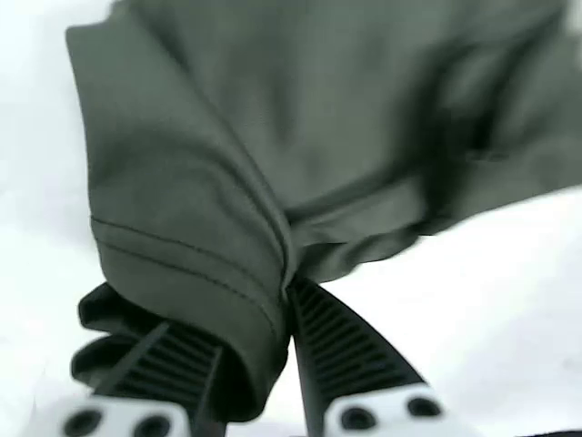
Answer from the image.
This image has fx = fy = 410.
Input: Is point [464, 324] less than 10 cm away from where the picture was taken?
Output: No
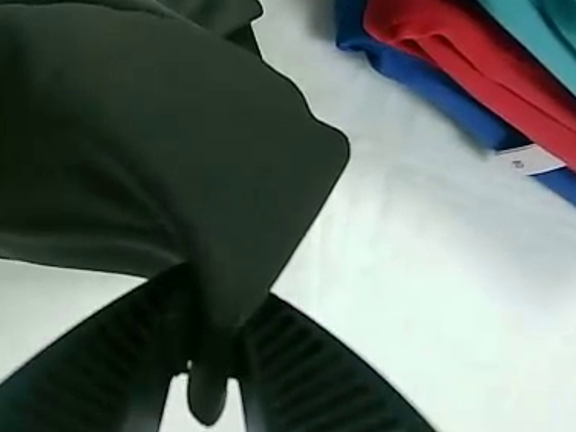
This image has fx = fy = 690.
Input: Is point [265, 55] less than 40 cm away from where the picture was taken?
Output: Yes
